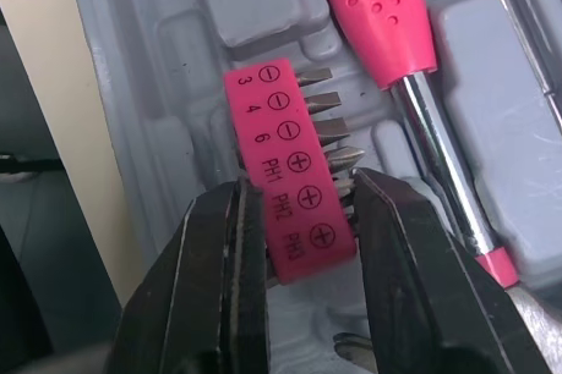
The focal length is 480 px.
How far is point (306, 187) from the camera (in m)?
0.097
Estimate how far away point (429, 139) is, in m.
0.114
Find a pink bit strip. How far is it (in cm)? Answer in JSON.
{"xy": [289, 154], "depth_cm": 9.9}
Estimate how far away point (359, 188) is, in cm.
9.5
